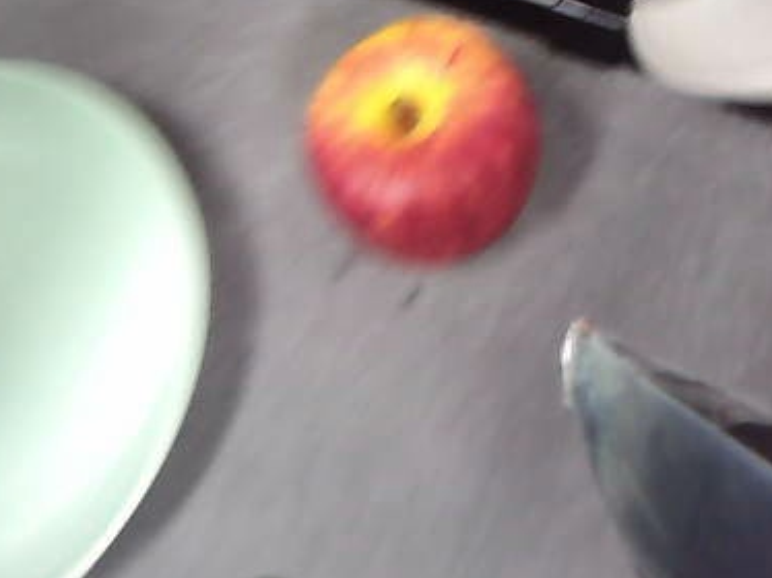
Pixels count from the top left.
With the camera turning rightward, would whatever is at the centre of the current view leave the shot earlier or later than the pale green plate at <1, 203>?
later
If the two vertical halves of the frame changed places, would the pale green plate at <1, 203> be found to the right of the centre line?
yes
